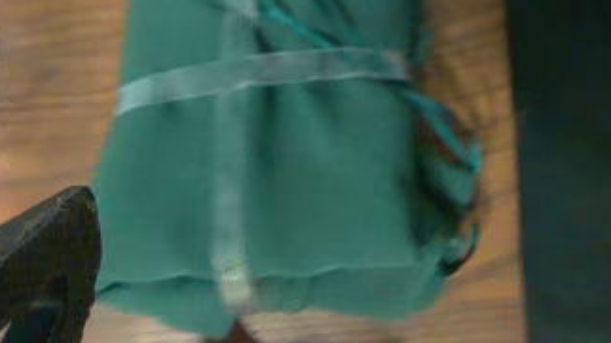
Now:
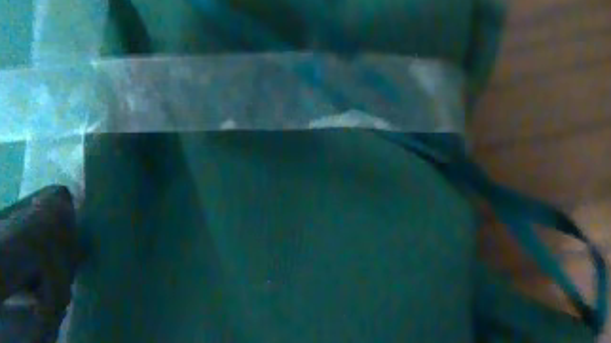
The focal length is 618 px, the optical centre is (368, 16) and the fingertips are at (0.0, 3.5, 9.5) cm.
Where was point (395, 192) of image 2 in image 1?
[379, 104]
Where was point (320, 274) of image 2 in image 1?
[348, 138]
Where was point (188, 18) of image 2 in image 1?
[292, 36]
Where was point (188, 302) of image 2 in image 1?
[293, 154]
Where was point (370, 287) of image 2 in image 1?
[369, 142]
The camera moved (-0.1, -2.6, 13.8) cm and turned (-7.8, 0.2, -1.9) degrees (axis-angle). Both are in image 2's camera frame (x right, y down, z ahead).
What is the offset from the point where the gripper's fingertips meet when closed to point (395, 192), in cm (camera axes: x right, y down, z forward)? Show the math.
In image 1: (379, 104)
Lens distortion: small
Corrected for the turn = (379, 104) rotated by (7.8, -0.2, 1.9) degrees = (375, 20)
Parallax in y = 20 - 192 = -172 px
Pixels from centre = 20 - 16 = 4 px
Depth = (focal length * move down - pixels from centre * move ahead) / parallax = (618 * (-2.6) - 4 * 13.8) / (-172) = (-1606.8 - 55.2) / (-172) = -1662 / (-172) = 9.7 cm
Right of the camera = (x - centre x) * depth / focal length = (395 - 368) * 9.7 / 618 = 0.4 cm
Down from the camera = (y - centre y) * depth / focal length = (192 - 16) * 9.7 / 618 = 2.8 cm
From the fingertips = (right, down, depth) - fingertips = (0.4, 2.8, 9.7) - (0.0, 3.5, 9.5) = (0.4, -0.7, 0.2) cm
Is that point where the fingertips would close? maybe
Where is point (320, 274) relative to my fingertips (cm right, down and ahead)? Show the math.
In image 1: (348, 138)
Lens distortion: small
Corrected for the turn = (348, 138) rotated by (7.8, -0.2, 1.9) degrees = (344, 52)
Parallax in y = 52 - 274 = -222 px
Pixels from centre = 52 - 16 = 36 px
Depth = (focal length * move down - pixels from centre * move ahead) / parallax = (618 * (-2.6) - 36 * 13.8) / (-222) = (-1606.8 - 496.8) / (-222) = -2103.6 / (-222) = 9.5 cm
Right of the camera = (x - centre x) * depth / focal length = (320 - 368) * 9.5 / 618 = -0.7 cm
Down from the camera = (y - centre y) * depth / focal length = (274 - 16) * 9.5 / 618 = 4.0 cm
From the fingertips = (right, down, depth) - fingertips = (-0.7, 4.0, 9.5) - (0.0, 3.5, 9.5) = (-0.7, 0.5, 0.0) cm
Is that point where the fingertips would close? yes
